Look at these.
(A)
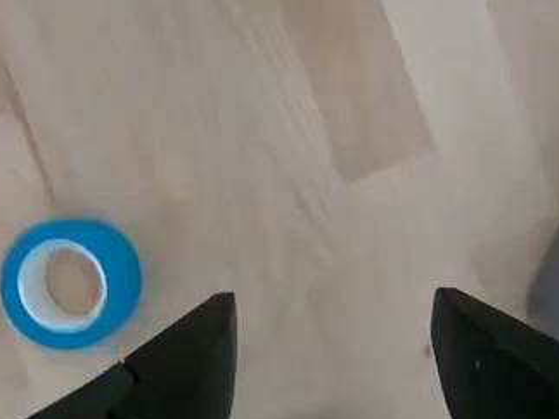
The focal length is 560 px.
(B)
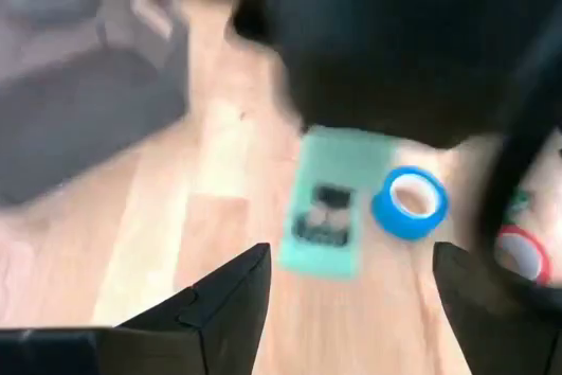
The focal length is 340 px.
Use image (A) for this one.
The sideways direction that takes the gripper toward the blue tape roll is left.
